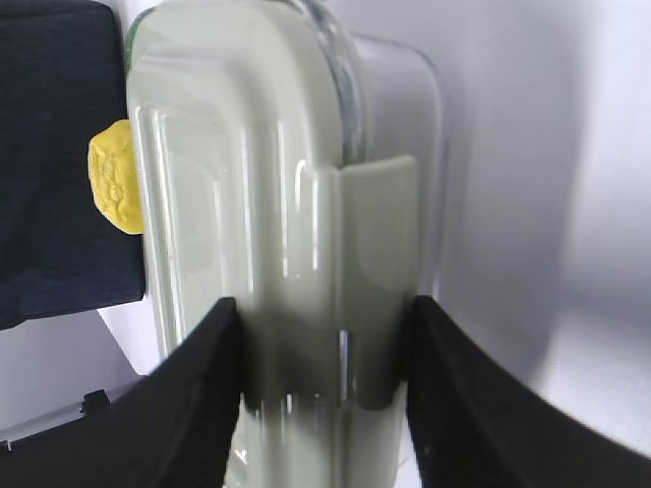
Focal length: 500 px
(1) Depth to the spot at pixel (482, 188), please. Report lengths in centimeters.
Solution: 12.6
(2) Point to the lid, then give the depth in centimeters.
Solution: (253, 203), 9.7 centimeters
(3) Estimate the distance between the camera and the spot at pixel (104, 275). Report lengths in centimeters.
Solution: 38.9
